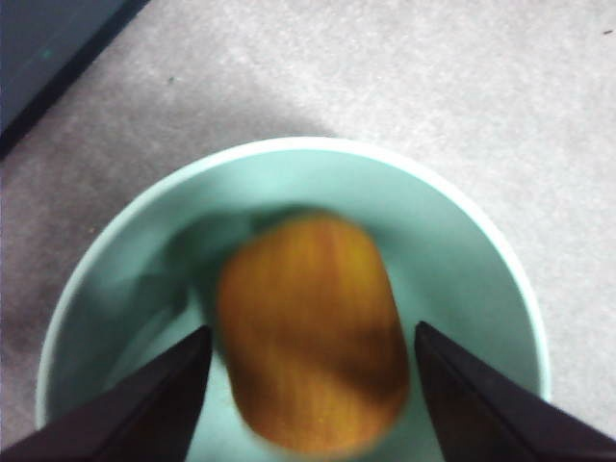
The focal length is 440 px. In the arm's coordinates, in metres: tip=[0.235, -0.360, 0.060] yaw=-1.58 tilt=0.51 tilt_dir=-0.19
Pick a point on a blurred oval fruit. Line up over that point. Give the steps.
Blurred oval fruit: pixel (310, 332)
Spot straight below the gripper: (318, 336)
Error right in the picture ≈ -0.004 m
Error up in the picture ≈ 0.003 m
Picture right, in the arm's axes = (cos(yaw), sin(yaw)) = (cos(-1.58), sin(-1.58)) = (-0.009, -1.000)
Picture up, in the arm's axes = (-sin(yaw), cos(yaw)) = (1.000, -0.009)
Move = error right · picture right + error up · picture up = -0.004 · (-0.009, -1.000) + 0.003 · (1.000, -0.009) = (0.003, 0.004) m
Target = tip + move = (0.235, -0.360) + (0.003, 0.004) = (0.238, -0.356) m
Distance to move = √(0.003² + 0.004²) = 0.005 m
Lined up to begin with (within 0.02 m)? 0.005 < 0.02, so yes
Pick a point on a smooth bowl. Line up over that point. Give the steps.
Smooth bowl: pixel (462, 241)
Spot straight below the gripper: (318, 336)
Error right in the picture ≈ 0.039 m
Error up in the picture ≈ 0.026 m
Picture right, in the arm's axes = (cos(yaw), sin(yaw)) = (cos(-1.58), sin(-1.58)) = (-0.009, -1.000)
Picture up, in the arm's axes = (-sin(yaw), cos(yaw)) = (1.000, -0.009)
Move = error right · picture right + error up · picture up = 0.039 · (-0.009, -1.000) + 0.026 · (1.000, -0.009) = (0.026, -0.039) m
Target = tip + move = (0.235, -0.360) + (0.026, -0.039) = (0.261, -0.399) m
Distance to move = √(0.026² + (-0.039)²) = 0.047 m
Lined up to begin with (within 0.02 m)? 0.047 ≥ 0.02, so no
